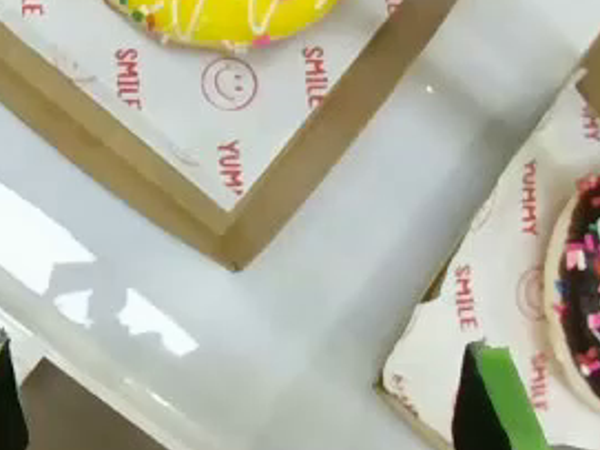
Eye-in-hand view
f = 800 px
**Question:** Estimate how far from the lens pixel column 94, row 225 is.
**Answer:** 239 mm, roughly.

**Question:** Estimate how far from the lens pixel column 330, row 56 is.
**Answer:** 260 mm, roughly.

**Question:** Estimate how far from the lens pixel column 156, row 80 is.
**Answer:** 246 mm, roughly.

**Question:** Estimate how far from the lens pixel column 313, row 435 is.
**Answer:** 249 mm, roughly.

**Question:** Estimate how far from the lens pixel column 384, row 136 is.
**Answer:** 262 mm, roughly.

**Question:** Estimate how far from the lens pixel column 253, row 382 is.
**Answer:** 246 mm, roughly.

